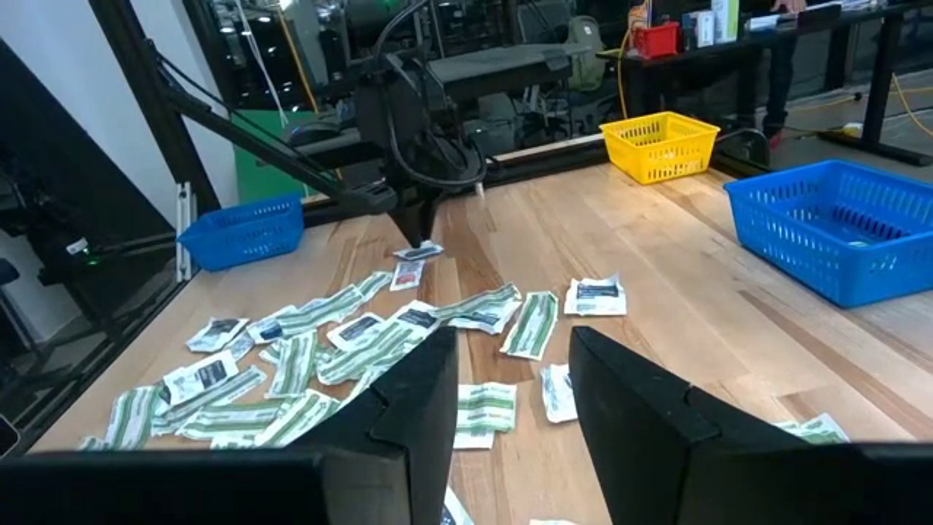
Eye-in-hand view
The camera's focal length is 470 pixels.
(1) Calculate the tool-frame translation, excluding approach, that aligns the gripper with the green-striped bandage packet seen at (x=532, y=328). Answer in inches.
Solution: 1.5 in to the right; 5.0 in down
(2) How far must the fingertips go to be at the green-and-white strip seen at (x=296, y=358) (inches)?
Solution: 13.7 in
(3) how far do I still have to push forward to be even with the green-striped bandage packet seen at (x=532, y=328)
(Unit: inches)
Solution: 9.7 in
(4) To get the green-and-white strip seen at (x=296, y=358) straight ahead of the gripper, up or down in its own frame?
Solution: down
